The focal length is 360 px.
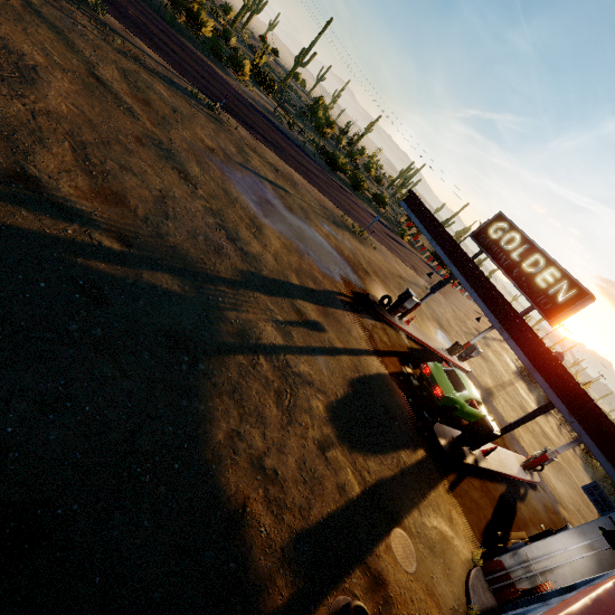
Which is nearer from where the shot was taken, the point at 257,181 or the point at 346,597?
the point at 346,597

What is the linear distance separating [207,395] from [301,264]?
8406 millimetres

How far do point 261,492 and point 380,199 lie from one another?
1547 inches

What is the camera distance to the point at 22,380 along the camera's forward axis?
4.79m

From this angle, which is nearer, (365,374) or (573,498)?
(365,374)

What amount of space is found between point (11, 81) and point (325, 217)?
1515 centimetres

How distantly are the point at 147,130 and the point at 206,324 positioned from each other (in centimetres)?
821

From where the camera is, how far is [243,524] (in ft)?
17.8

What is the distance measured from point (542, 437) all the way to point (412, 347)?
1827 cm

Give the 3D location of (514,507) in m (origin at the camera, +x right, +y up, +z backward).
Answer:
(8.39, -8.07, -13.81)

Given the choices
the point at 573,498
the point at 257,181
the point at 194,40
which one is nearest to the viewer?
the point at 257,181

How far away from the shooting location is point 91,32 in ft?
46.6

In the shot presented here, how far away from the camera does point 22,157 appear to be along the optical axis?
7.55 metres

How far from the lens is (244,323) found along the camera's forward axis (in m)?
8.94

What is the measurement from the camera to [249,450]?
6.56m

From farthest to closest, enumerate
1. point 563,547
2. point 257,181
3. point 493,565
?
point 257,181 → point 493,565 → point 563,547

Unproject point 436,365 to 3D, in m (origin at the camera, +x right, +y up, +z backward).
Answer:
(5.53, -2.47, -14.97)

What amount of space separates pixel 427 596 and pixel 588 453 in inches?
1698

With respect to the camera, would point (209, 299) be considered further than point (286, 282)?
No

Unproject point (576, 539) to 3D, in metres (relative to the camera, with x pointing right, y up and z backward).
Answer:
(6.22, -5.36, -7.80)

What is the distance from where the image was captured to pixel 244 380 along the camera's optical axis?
25.1 ft

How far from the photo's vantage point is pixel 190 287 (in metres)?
8.43

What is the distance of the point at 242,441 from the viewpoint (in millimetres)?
6580
